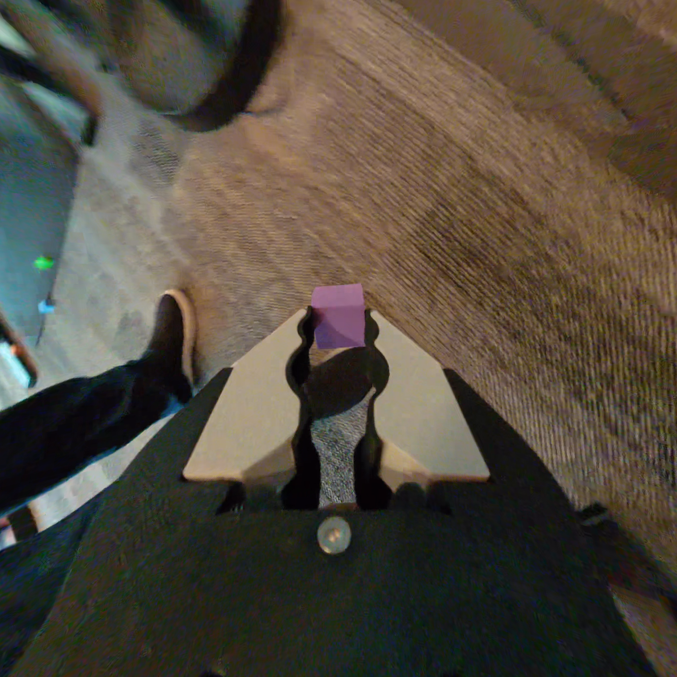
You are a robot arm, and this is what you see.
**I want to know how far the surface at <104, 131> is from the camera. Report lengths in millimeters. Number only.**
725

**I want to know how far the surface at <640, 66> is from the camera. Report lengths in millimeters. Number only.**
329

**I want to know how far the surface at <421, 64> is from the camera. Report lengths in millimeters. Number only.**
418

**I want to know how far the surface at <357, 222> is from the camera. Report lengths in millimeters. Number only.**
501

**I want to know how far the surface at <449, 150> is from the camera. Report lengths in millimeters. Number only.**
424

